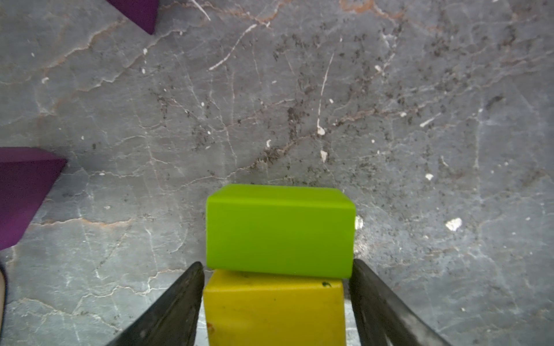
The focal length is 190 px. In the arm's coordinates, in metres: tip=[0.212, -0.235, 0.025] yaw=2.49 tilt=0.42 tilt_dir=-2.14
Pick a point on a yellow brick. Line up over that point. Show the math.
Yellow brick: pixel (274, 308)
Spot straight below the gripper: (276, 274)
Offset right in the image ≈ 0.000 m
Offset up in the image ≈ 0.000 m
Image right, in the arm's axes = (cos(yaw), sin(yaw)) = (cos(2.49), sin(2.49)) = (-0.795, 0.606)
Image up, in the arm's axes = (-sin(yaw), cos(yaw)) = (-0.606, -0.795)
Move = offset right * image right + offset up * image up = 0.000 * (-0.795, 0.606) + 0.000 * (-0.606, -0.795) = (0.000, 0.000) m
New position = tip + move = (0.212, -0.235) + (0.000, 0.000) = (0.212, -0.235) m
Length of the move = sqrt(0.000^2 + 0.000^2) = 0.000 m
Lined up to begin with (within 0.02 m)? 0.000 < 0.02, so yes
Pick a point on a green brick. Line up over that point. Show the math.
Green brick: pixel (280, 230)
Spot straight below the gripper: (276, 274)
Offset right in the image ≈ 0.002 m
Offset up in the image ≈ 0.028 m
Image right, in the arm's axes = (cos(yaw), sin(yaw)) = (cos(2.49), sin(2.49)) = (-0.795, 0.606)
Image up, in the arm's axes = (-sin(yaw), cos(yaw)) = (-0.606, -0.795)
Move = offset right * image right + offset up * image up = 0.002 * (-0.795, 0.606) + 0.028 * (-0.606, -0.795) = (-0.019, -0.021) m
New position = tip + move = (0.212, -0.235) + (-0.019, -0.021) = (0.193, -0.256) m
Length of the move = sqrt((-0.019)^2 + (-0.021)^2) = 0.028 m
Lined up to begin with (within 0.02 m)? 0.028 >= 0.02, so no
